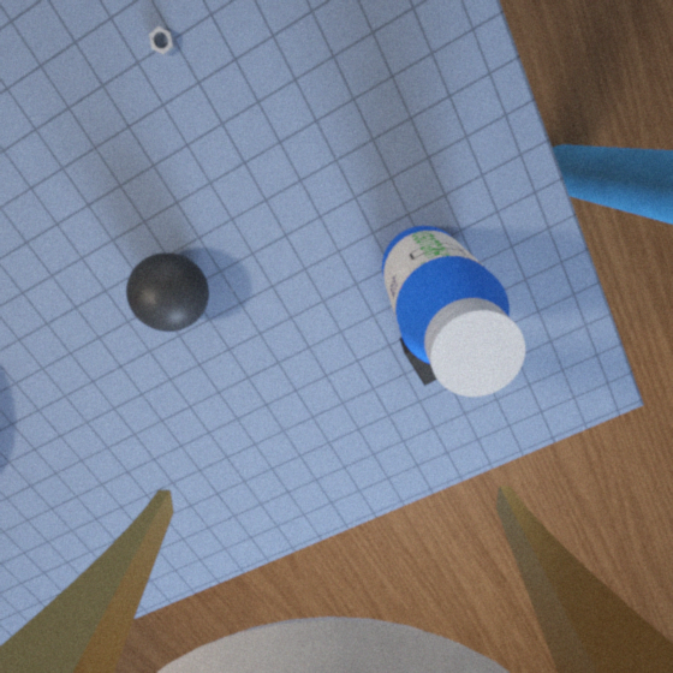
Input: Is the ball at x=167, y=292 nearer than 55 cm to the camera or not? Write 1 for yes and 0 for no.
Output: 1
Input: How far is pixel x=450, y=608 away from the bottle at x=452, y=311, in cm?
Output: approx 155 cm
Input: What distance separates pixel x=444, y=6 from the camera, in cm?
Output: That's 23 cm.
